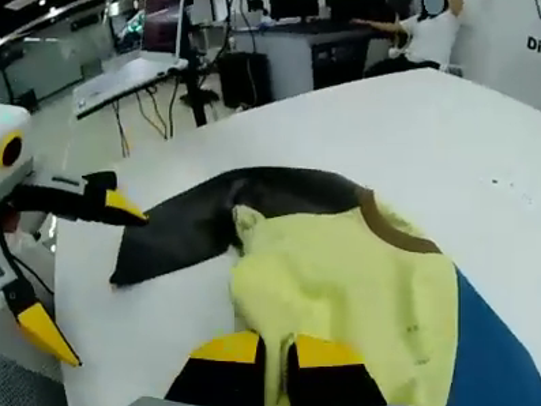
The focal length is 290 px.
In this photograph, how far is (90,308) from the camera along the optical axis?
254 mm

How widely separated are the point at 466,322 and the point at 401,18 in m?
2.540

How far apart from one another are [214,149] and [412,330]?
1.347ft

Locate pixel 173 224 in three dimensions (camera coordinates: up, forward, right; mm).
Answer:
(-26, 337, -118)

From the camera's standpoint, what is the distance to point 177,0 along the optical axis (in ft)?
1.546

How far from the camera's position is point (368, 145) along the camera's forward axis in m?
0.446

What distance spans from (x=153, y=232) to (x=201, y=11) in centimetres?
662.5

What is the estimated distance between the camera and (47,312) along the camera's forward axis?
0.132 meters

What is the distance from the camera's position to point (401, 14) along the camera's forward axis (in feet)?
6.077

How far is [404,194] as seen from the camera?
0.343 metres

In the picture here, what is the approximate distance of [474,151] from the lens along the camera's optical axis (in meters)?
0.405

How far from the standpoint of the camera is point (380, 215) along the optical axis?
29.2 centimetres

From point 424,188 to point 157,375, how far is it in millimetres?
374

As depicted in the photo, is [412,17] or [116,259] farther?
[412,17]

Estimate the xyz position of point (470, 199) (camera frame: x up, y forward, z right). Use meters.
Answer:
(0.004, 0.317, 0.267)

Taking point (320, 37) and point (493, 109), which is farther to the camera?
point (320, 37)

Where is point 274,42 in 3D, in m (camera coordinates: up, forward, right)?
(1.315, 2.104, 0.033)

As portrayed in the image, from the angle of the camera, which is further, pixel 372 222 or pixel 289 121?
pixel 289 121

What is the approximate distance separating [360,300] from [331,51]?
6.967ft

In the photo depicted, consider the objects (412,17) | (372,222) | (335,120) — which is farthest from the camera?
(412,17)

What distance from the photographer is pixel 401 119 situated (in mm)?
518

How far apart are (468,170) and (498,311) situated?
0.803 feet

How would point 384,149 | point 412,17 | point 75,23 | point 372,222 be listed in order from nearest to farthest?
point 372,222, point 384,149, point 412,17, point 75,23
